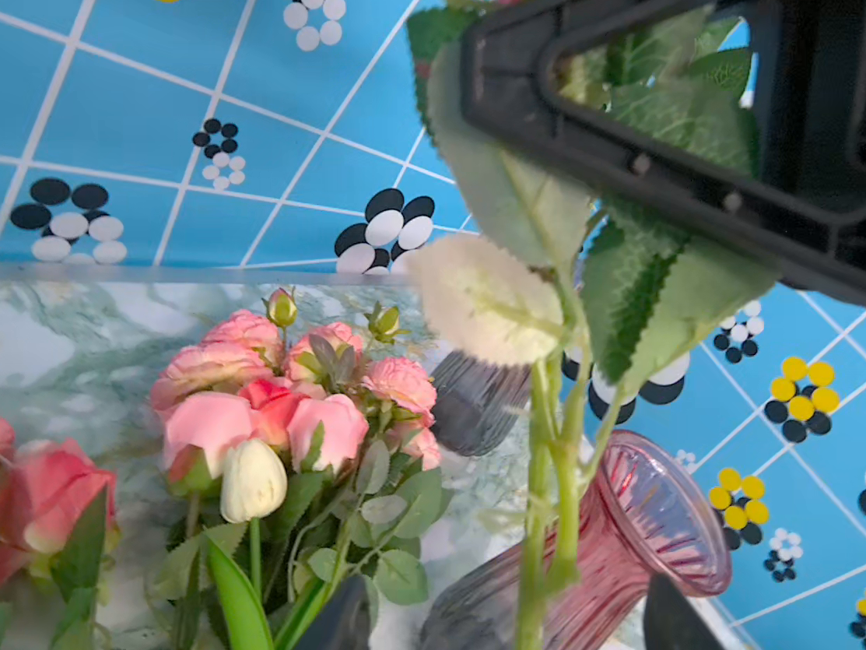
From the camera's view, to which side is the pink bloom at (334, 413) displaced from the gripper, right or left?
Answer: Left.
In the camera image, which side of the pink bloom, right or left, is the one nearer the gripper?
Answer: Right.
